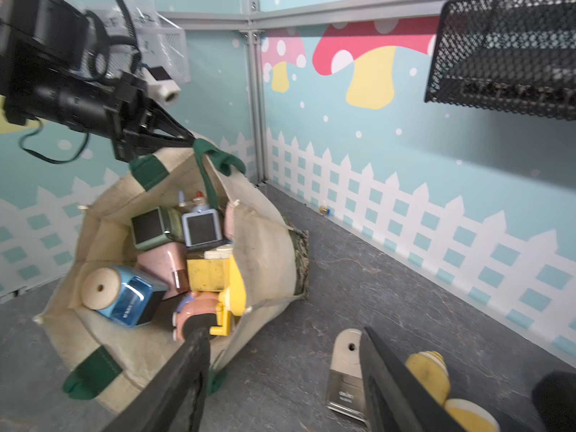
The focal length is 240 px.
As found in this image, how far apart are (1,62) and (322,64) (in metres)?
0.51

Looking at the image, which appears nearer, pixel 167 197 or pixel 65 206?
pixel 167 197

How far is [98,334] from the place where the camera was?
11.36 inches

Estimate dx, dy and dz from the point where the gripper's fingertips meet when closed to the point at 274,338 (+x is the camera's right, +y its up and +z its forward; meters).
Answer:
(-0.023, -0.136, 0.299)

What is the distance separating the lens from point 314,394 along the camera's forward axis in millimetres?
335

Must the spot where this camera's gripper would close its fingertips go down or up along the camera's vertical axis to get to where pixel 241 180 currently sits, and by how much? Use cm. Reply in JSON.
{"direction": "up", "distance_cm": 9.8}

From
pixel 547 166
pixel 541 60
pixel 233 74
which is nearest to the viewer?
pixel 541 60

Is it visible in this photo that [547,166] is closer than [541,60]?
No

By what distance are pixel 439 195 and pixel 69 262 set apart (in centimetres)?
82.4

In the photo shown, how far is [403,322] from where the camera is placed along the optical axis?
16.31 inches

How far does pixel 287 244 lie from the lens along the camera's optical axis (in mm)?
381

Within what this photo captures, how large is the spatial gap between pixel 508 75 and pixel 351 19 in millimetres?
318

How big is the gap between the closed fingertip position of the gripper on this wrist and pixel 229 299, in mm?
263

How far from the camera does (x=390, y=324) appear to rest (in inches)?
16.25

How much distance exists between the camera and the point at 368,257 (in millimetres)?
532

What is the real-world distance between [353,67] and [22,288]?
0.80 metres

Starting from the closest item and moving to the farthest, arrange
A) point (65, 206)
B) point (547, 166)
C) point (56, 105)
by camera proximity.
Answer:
point (56, 105) → point (547, 166) → point (65, 206)

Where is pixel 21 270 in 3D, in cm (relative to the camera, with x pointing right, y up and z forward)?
(-57.3, -10.9, 51.5)

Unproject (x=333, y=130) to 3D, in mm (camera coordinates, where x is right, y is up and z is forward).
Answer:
(109, 195, 583)

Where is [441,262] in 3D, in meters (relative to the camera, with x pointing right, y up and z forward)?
(0.313, -0.089, 0.500)

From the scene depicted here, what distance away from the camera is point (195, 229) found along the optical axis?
1.265 feet

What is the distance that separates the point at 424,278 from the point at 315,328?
245 mm

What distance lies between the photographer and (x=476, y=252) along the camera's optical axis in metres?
0.44

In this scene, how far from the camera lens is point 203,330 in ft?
0.29

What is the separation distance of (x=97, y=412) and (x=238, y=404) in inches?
7.29

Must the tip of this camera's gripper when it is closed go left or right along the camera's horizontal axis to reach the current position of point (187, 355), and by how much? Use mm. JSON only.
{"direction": "left", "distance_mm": 31}

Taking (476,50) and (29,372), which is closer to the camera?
(476,50)
